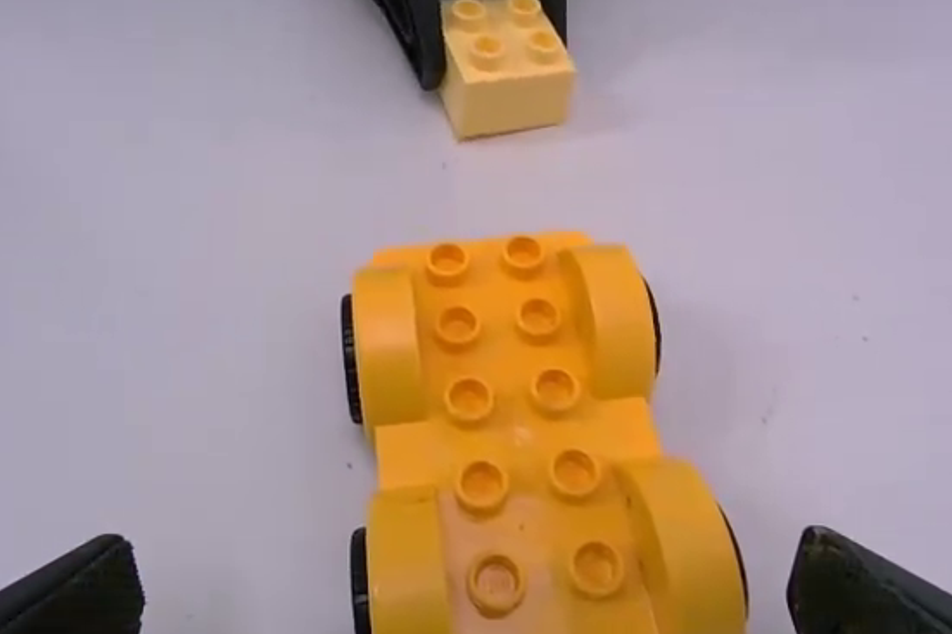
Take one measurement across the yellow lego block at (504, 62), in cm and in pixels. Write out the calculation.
Physical span ~ 3.4 cm
Edges: (446, 71), (567, 53)
Apparent span = sqrt((567 - 446)**2 + (71 - 53)**2) = 122 px
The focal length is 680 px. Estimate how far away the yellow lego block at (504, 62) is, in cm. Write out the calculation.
Distance from the camera = focal length * physical span / apparent span = 680 * 3.4 / 122 = 19.0 cm
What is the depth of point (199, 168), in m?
0.189
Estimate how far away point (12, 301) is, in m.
0.164
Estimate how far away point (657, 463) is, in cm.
11.6
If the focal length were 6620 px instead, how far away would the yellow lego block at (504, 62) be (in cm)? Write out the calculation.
Distance from the camera = focal length * physical span / apparent span = 6620 * 3.4 / 122 = 184.5 cm
